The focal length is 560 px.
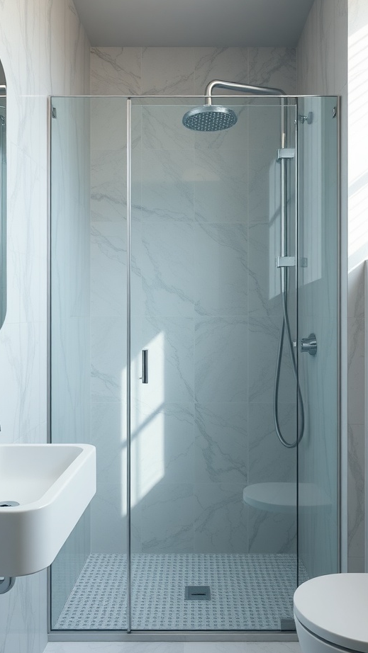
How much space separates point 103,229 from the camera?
7.47 feet

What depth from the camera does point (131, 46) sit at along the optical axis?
314 centimetres

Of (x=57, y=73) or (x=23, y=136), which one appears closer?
(x=23, y=136)

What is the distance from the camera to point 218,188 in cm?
224

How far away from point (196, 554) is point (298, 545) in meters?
0.41

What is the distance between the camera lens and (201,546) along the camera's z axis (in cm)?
226

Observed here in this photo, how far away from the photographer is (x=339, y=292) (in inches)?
87.7

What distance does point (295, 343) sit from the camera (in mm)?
2278

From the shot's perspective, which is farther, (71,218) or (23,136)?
(71,218)

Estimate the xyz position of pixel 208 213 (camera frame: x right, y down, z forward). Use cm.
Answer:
(10, -45, 224)

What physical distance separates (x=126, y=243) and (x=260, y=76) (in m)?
1.51

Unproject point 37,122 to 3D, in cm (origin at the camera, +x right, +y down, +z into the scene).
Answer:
(-55, -77, 213)

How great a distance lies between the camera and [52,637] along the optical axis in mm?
2239

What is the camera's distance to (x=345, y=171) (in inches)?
85.0

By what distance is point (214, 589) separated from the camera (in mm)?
2256

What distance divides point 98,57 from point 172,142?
1.28 meters

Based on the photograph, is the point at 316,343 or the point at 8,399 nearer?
the point at 8,399

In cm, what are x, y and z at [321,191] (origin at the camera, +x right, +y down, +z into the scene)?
(56, -55, 227)

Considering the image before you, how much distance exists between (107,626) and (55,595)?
0.79ft

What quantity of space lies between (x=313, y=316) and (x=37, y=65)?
1.42 metres

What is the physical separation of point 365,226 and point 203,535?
1.37 meters
